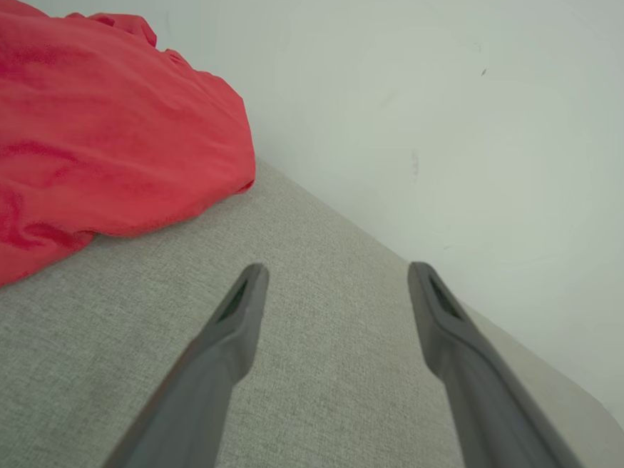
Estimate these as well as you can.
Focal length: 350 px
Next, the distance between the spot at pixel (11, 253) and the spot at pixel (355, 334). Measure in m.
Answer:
0.213
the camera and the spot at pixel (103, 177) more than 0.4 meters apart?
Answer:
no
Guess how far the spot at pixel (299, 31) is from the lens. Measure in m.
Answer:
0.508
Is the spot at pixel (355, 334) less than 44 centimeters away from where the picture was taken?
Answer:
yes
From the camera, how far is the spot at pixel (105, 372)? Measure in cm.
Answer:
15.8
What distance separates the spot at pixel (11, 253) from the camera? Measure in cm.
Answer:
15.7
